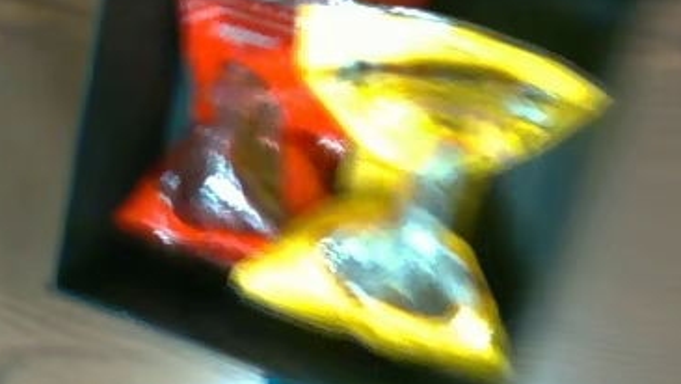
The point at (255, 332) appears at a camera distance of 25.6cm.
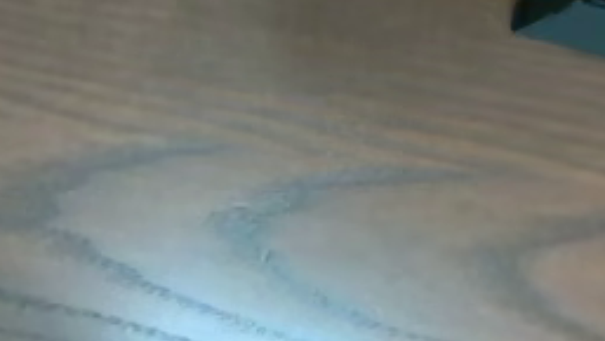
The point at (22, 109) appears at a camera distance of 32.2cm.
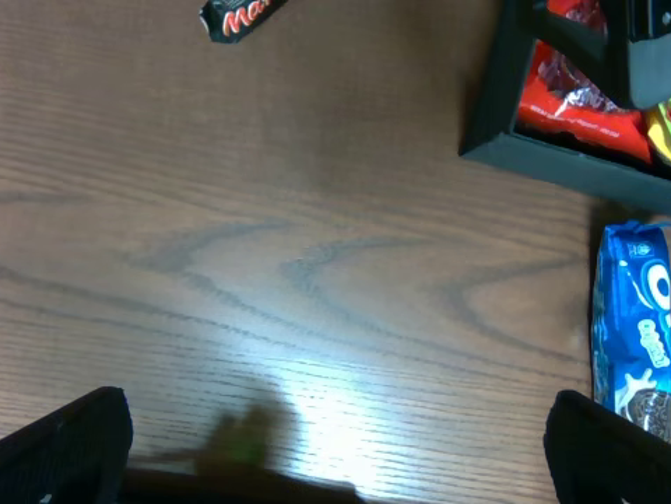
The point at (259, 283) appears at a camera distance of 32.6cm.
